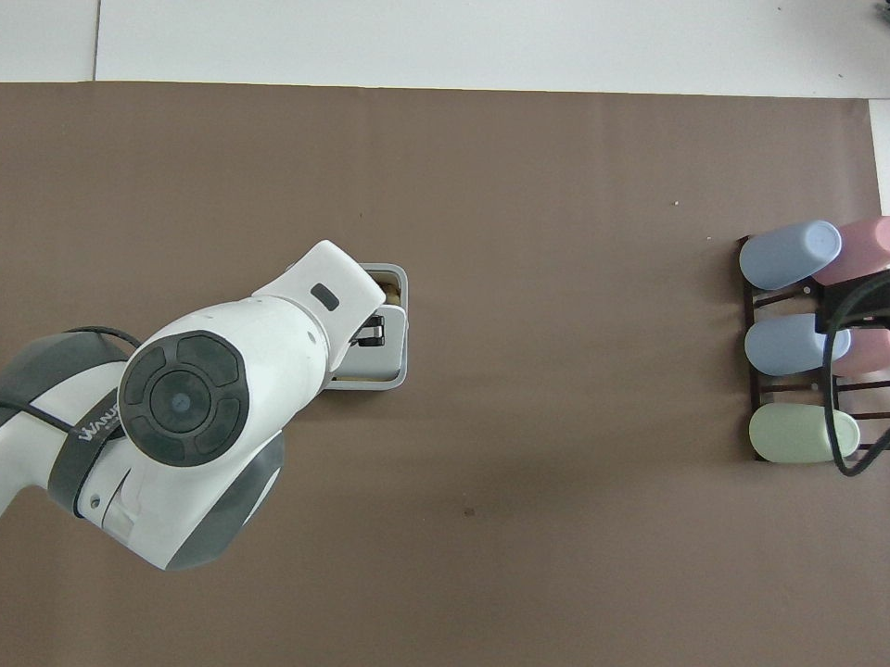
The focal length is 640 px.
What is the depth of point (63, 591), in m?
0.818
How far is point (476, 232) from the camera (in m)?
0.899
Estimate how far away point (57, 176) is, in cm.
90.0
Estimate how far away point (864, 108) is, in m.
0.932
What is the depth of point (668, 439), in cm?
86.0
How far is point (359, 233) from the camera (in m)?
0.900
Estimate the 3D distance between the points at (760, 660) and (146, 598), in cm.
80.2
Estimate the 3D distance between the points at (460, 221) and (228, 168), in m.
0.341
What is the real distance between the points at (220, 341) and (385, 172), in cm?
63.6
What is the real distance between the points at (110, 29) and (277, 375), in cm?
81.3
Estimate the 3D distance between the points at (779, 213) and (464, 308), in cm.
46.9
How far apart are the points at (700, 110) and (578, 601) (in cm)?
71.7
